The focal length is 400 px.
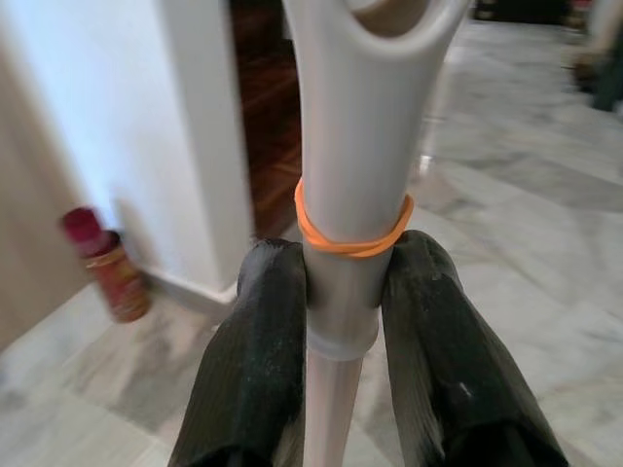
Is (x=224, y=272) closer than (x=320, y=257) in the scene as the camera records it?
No

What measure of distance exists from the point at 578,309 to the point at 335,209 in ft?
3.924

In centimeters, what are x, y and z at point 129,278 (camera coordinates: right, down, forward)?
(-45.3, 11.7, 96.5)

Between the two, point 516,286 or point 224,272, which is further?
point 516,286

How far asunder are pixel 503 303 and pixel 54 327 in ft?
3.842

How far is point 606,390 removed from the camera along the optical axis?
0.866 m

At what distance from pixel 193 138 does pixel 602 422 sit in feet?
3.256

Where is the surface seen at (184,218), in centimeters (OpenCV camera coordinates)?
(-27.7, -2.6, 83.7)

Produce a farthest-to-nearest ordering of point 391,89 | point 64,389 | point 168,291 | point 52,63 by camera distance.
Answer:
point 168,291
point 64,389
point 52,63
point 391,89

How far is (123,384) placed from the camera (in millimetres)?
895

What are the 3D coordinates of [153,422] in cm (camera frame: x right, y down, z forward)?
(-34.3, 40.6, 83.4)

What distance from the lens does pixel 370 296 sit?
0.295 ft

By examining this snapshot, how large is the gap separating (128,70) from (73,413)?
2.371 feet

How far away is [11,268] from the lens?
934 mm

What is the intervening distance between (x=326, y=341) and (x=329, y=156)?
0.185ft

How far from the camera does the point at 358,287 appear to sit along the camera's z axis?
0.282ft

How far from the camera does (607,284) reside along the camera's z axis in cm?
110.8

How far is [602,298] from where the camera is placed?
1.067 meters

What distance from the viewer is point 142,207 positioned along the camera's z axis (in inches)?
34.81

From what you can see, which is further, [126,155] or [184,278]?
[184,278]

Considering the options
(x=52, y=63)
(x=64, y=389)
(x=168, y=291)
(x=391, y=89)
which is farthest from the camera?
(x=168, y=291)

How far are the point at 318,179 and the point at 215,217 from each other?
2.629 feet

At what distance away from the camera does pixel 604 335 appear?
0.971 meters
